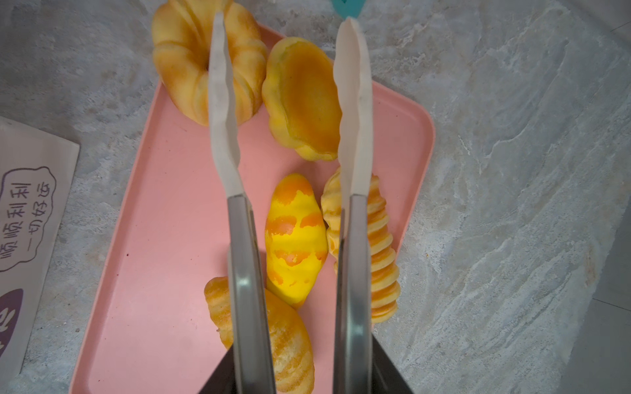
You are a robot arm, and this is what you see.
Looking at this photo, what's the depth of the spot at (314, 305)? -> ~244 mm
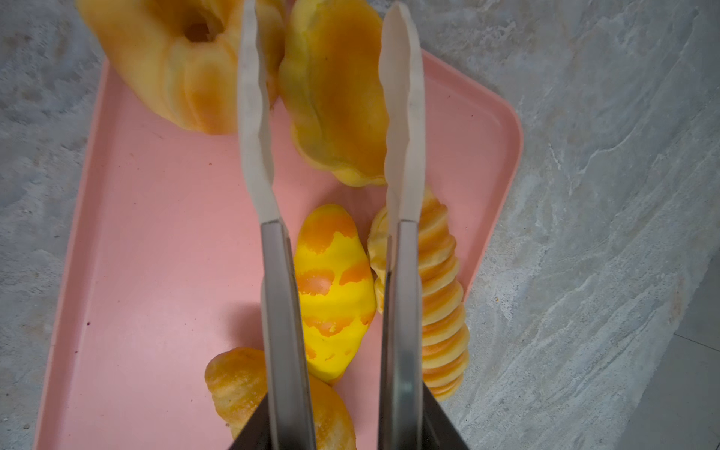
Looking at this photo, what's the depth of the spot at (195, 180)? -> ~162 mm
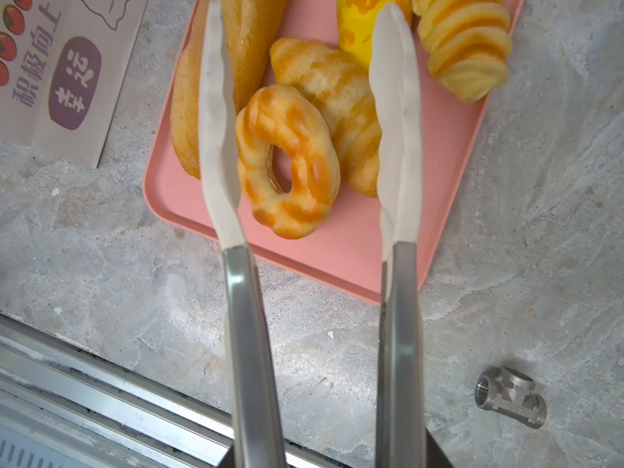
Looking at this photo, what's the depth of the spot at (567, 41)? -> ~254 mm
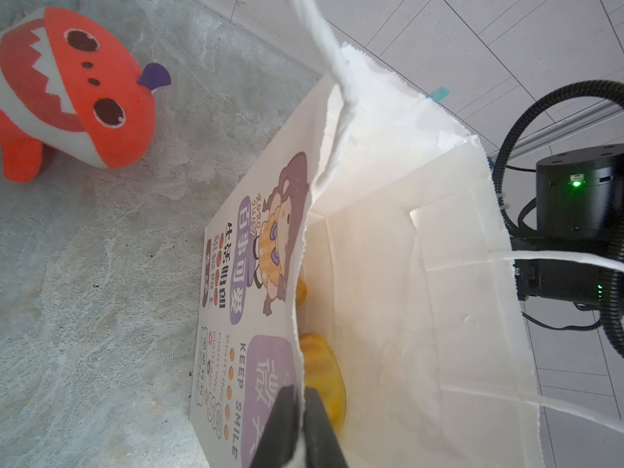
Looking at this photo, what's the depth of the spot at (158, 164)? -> ~317 mm
